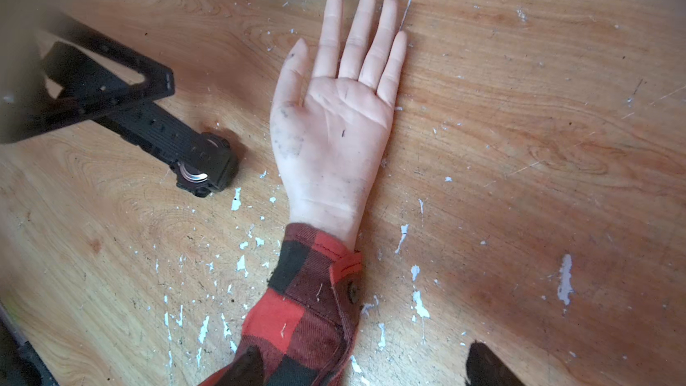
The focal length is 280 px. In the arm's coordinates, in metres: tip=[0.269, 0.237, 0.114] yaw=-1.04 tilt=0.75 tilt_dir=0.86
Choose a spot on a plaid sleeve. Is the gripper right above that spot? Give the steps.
Plaid sleeve: pixel (296, 317)
Spot straight below the gripper: (409, 318)
Error right in the picture ≈ -0.057 m
Error up in the picture ≈ 0.004 m
Picture right, in the arm's axes = (cos(yaw), sin(yaw)) = (cos(-1.04), sin(-1.04)) = (0.506, -0.862)
Picture up, in the arm's axes = (-sin(yaw), cos(yaw)) = (0.862, 0.506)
Move = error right · picture right + error up · picture up = -0.057 · (0.506, -0.862) + 0.004 · (0.862, 0.506) = (-0.025, 0.051) m
Goal = tip + move = (0.269, 0.237) + (-0.025, 0.051) = (0.244, 0.288) m
Length of the move = √((-0.025)² + 0.051²) = 0.057 m
Lined up (within 0.02 m)? 0.057 ≥ 0.02, so no
